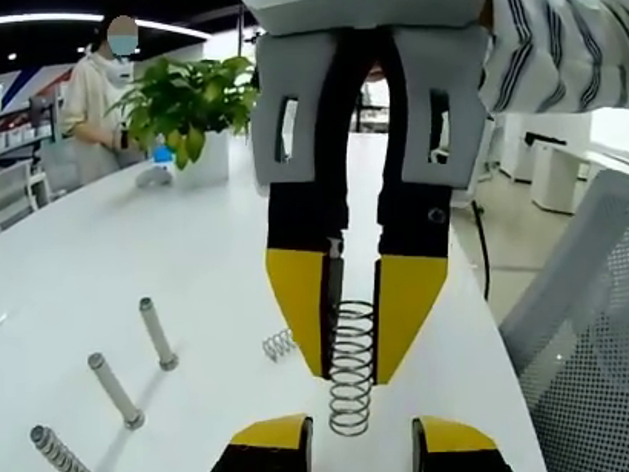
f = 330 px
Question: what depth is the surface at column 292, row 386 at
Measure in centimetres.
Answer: Estimated at 20.1 cm.

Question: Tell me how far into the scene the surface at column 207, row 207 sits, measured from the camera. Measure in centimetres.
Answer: About 58.5 cm.

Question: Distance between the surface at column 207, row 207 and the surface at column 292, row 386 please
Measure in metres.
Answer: They're about 0.452 m apart.

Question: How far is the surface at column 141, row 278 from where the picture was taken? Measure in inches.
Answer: 13.9 in or so.

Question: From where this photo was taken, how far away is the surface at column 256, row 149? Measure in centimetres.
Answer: 11.1 cm from the camera.

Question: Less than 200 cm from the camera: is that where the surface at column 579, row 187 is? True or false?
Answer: False

